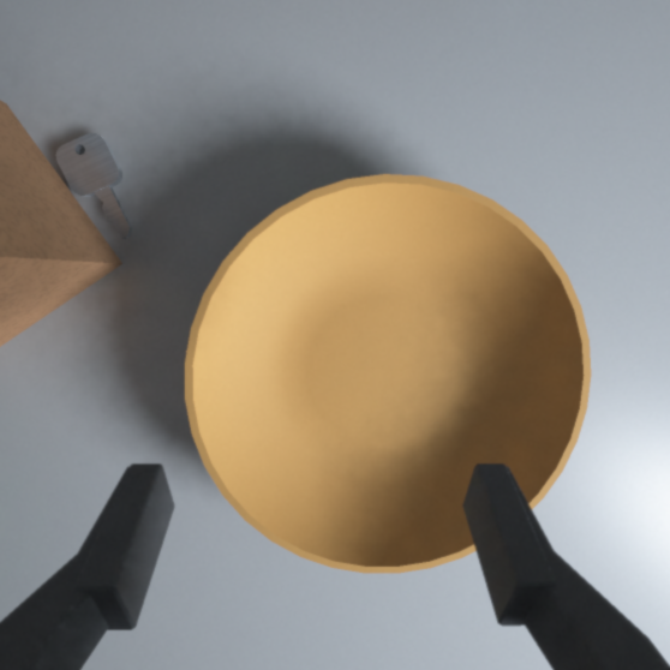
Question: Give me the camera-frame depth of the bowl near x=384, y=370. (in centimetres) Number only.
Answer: 19.1

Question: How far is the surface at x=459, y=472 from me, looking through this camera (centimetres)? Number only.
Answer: 19.2

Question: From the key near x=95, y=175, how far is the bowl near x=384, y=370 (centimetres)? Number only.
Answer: 14.4

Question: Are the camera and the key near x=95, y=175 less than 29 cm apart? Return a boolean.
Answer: true

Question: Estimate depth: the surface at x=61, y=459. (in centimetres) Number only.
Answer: 19.4

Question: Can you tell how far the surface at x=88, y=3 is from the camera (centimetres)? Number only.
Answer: 16.9

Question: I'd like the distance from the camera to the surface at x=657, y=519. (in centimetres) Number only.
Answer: 21.1

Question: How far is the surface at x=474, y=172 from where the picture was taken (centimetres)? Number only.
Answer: 18.4

